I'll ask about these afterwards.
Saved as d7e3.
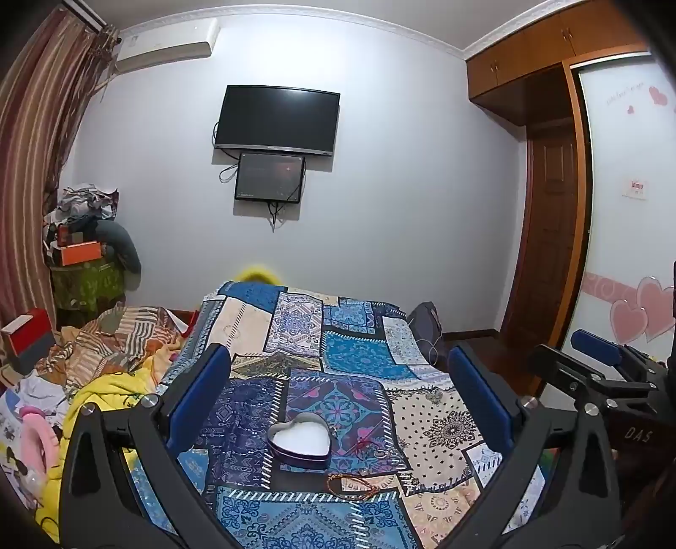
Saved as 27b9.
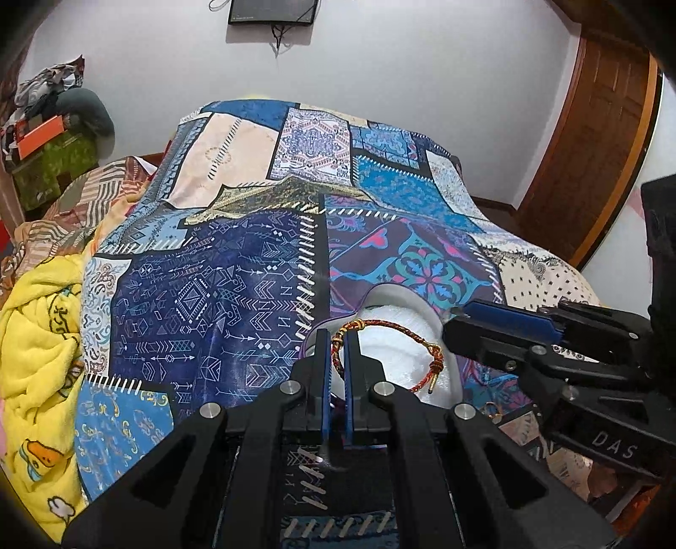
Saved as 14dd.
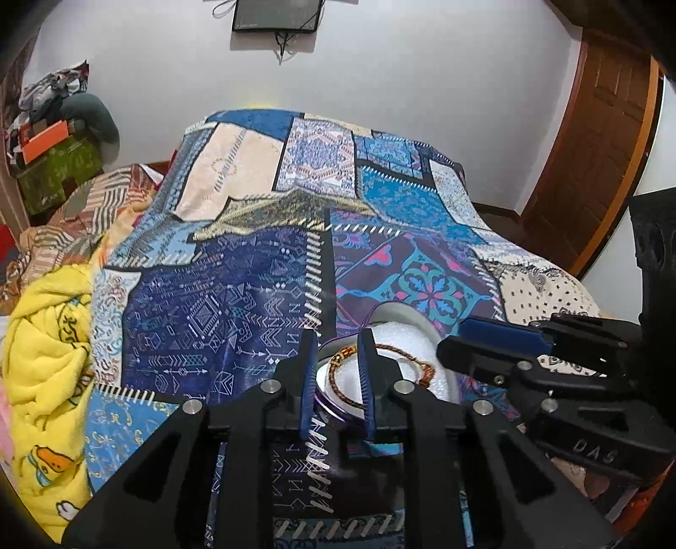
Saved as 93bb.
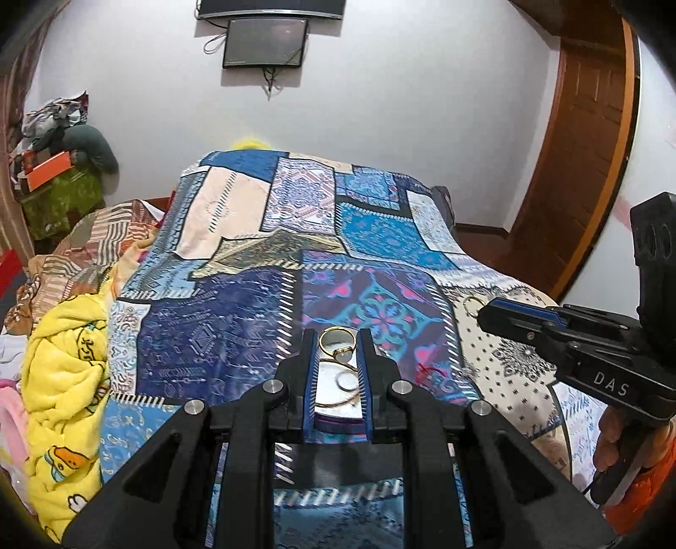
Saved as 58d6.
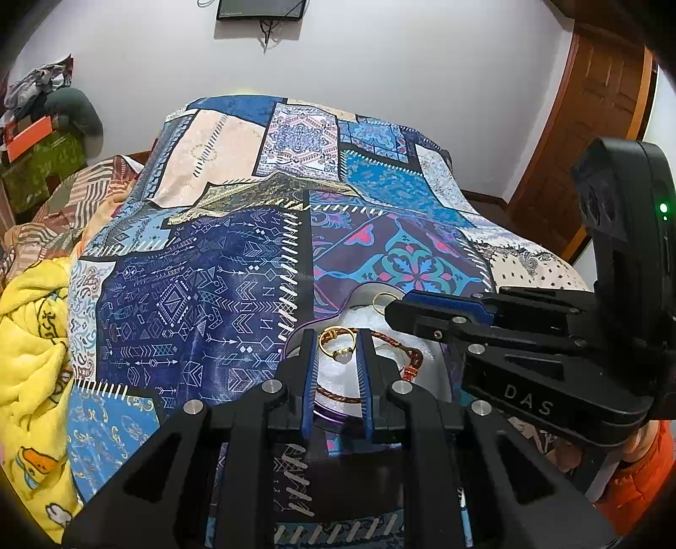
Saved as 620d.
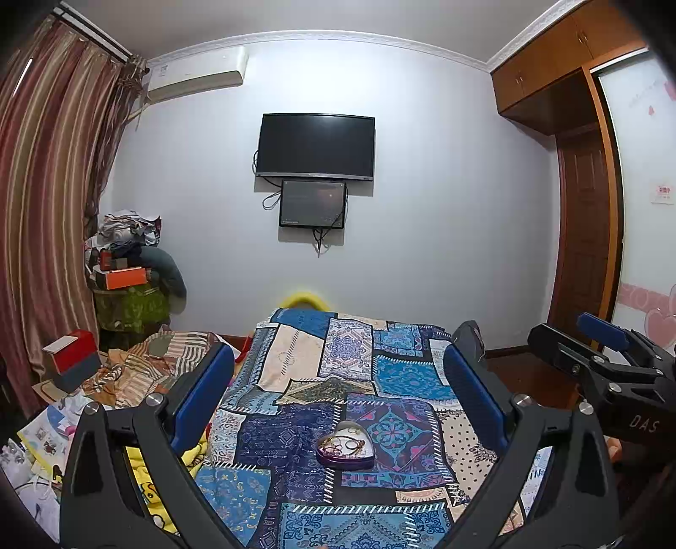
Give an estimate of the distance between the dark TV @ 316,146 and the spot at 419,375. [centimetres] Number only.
137

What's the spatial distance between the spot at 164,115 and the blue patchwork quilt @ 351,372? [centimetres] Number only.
218

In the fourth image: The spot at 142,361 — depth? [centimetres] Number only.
23

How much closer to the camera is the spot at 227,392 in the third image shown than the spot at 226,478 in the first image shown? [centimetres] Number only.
10

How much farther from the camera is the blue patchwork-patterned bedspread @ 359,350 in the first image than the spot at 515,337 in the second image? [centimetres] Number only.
71

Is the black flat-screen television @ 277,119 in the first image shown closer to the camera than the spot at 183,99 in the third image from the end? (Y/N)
N.

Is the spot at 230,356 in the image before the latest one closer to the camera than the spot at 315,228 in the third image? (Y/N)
Y.

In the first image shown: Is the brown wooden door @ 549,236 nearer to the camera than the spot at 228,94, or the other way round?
spot at 228,94

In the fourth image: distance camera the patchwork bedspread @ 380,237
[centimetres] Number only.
60

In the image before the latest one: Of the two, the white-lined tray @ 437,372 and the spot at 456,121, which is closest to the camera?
white-lined tray @ 437,372

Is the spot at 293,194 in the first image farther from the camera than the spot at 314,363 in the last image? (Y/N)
Y.

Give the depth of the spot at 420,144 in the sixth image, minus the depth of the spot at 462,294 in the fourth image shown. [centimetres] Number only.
121

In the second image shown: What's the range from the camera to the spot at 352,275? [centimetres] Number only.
22

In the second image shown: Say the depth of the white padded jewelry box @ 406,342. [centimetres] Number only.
17

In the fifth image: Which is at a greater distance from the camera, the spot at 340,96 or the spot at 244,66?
spot at 340,96

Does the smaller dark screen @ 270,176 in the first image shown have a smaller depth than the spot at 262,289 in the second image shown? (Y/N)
N.

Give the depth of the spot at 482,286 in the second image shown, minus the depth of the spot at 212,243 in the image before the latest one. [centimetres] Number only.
4

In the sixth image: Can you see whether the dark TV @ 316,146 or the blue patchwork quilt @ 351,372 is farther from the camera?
dark TV

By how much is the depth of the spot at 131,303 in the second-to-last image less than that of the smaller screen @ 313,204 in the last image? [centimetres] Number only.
136

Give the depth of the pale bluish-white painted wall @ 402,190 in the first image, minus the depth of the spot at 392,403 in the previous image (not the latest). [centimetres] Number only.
158

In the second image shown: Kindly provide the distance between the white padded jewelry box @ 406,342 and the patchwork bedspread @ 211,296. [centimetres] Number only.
14

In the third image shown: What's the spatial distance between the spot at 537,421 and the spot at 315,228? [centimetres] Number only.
26

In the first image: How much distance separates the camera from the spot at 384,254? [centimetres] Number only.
174

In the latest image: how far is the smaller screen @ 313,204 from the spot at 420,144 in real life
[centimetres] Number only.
85

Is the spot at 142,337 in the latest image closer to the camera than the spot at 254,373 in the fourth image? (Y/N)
N.

